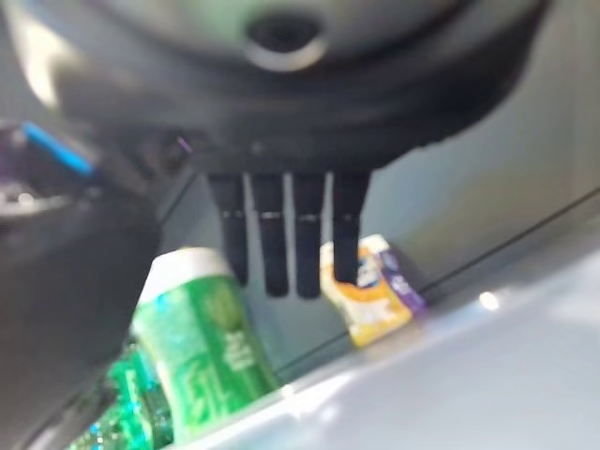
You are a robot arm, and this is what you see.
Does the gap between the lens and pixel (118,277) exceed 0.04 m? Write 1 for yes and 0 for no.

1

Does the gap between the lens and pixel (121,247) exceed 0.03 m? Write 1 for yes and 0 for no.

1

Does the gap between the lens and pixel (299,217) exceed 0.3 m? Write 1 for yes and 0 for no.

0

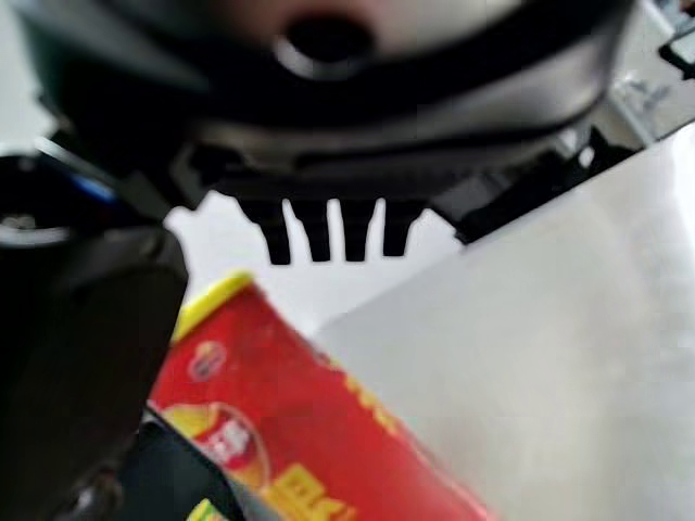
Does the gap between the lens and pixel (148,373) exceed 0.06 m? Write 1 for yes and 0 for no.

1

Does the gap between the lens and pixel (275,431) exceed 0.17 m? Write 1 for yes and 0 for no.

0

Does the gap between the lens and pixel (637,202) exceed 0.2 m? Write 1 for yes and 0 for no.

1

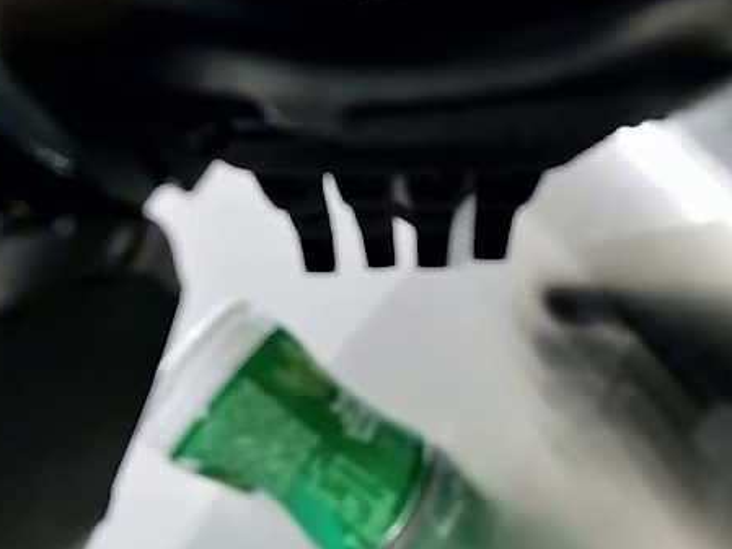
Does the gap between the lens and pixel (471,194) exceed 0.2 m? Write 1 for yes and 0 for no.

0

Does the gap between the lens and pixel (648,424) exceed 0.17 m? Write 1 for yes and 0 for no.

0

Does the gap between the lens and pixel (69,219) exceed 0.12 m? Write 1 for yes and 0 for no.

0

